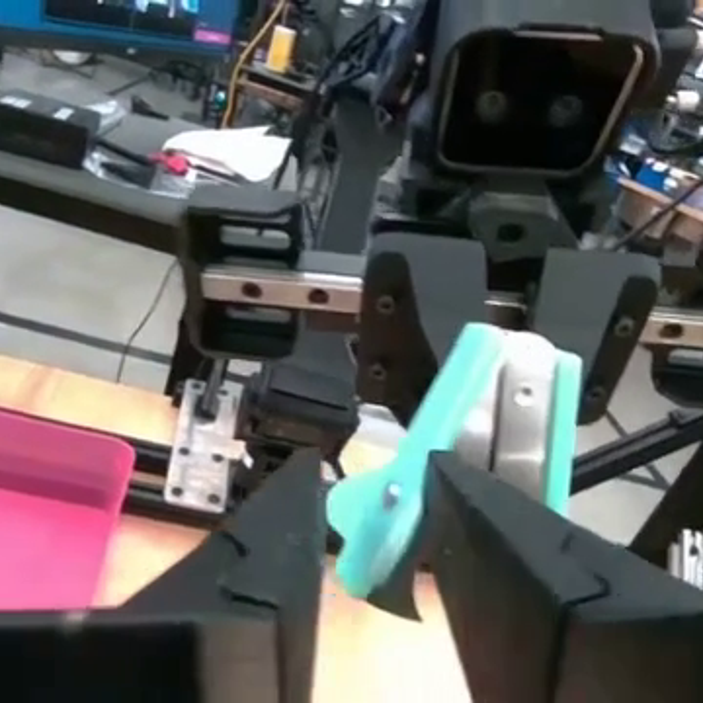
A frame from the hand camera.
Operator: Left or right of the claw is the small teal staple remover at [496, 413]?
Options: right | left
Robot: right
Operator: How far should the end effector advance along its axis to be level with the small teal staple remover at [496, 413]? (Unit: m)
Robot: 0.016 m.
